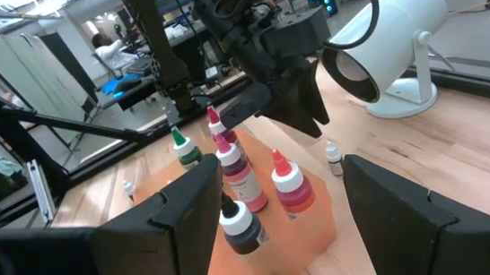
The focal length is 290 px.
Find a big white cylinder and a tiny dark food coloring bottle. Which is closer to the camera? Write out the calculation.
Big white cylinder: at (373, 64), depth ≈ 35.7 cm
Tiny dark food coloring bottle: at (246, 235), depth ≈ 24.9 cm
Comparison: 24.9 < 35.7
Closer to the camera: tiny dark food coloring bottle
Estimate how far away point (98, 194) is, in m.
0.629
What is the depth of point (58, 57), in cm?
437.2
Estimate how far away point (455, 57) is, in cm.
214.4
